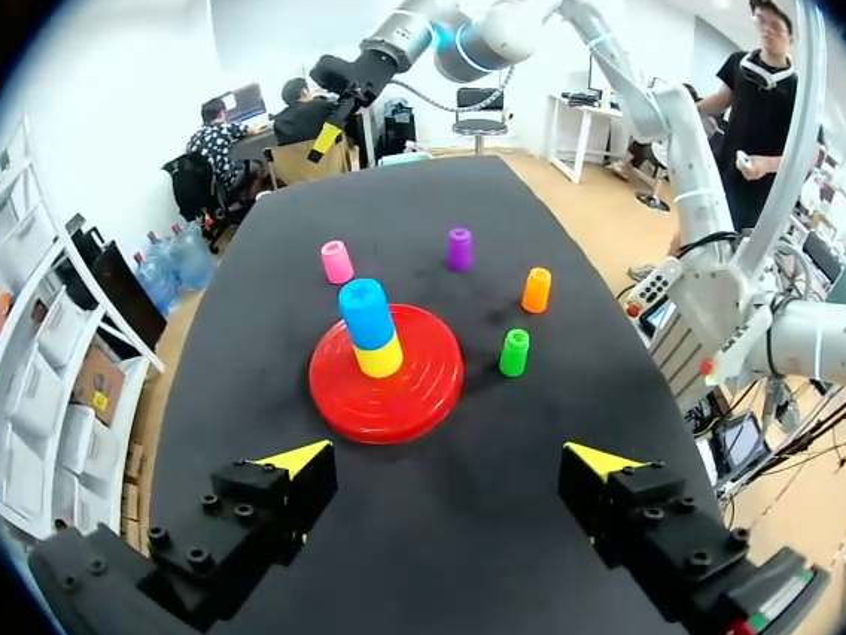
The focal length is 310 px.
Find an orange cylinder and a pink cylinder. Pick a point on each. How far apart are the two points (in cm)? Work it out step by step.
Orange cylinder: pixel (536, 295), depth ≈ 37.9 cm
Pink cylinder: pixel (337, 263), depth ≈ 42.6 cm
Difference across the image ≈ 27.5 cm
Depth difference = 42.6 - 37.9 = 4.7 cm
Total distance = √(difference across the image² + depth difference²) = √(27.5² + 4.7²) = 27.9 cm
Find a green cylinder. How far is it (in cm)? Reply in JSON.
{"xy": [513, 362], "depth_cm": 32.3}
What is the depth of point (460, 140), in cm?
273.2
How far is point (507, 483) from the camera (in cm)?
26.4
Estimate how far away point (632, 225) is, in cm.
178.2
